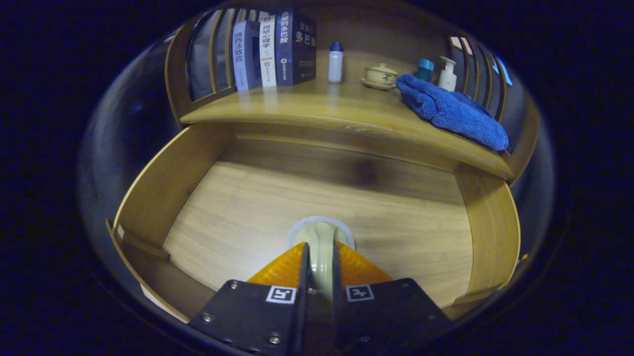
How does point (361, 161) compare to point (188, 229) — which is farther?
point (361, 161)

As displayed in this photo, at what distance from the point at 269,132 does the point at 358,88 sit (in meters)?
0.217

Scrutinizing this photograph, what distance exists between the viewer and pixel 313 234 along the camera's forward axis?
0.150m

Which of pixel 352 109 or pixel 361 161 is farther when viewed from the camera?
pixel 361 161

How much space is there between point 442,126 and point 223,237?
325 millimetres

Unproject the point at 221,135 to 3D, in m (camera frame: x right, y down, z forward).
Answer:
(-0.205, -0.117, 0.274)

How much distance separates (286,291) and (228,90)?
15.75 inches

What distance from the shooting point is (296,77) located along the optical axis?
0.270m

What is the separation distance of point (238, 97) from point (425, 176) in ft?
1.264

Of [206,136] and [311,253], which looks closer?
[311,253]

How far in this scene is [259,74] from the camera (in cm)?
27.0

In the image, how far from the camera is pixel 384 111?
0.540 ft

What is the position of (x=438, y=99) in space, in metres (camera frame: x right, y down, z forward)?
(0.138, -0.115, 0.125)

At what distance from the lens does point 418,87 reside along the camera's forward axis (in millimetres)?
163

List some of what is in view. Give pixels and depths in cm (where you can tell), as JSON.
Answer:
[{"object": "open light-wood drawer", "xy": [163, 183]}, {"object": "folded blue fluffy towel", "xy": [450, 111]}, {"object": "white pump bottle", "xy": [448, 72]}, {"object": "blue cap", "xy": [336, 47]}, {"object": "saucer", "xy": [376, 85], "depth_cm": 27.6}, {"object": "teal container", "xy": [424, 69]}]

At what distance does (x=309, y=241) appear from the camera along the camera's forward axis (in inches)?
5.67

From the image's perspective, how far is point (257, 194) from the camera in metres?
0.233

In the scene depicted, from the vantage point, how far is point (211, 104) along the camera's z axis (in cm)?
20.8
